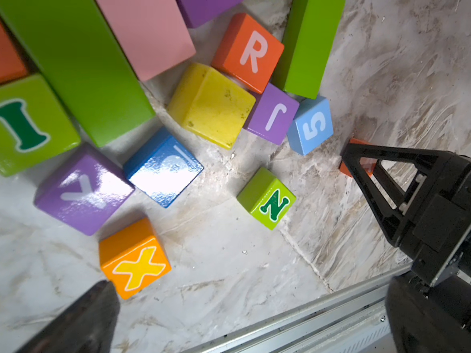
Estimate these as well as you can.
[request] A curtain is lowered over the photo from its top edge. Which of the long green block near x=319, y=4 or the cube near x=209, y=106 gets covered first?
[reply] the long green block
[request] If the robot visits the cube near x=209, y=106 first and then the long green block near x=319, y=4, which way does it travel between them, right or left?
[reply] right
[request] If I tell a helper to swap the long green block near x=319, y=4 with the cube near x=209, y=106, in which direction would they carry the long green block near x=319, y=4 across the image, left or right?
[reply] left
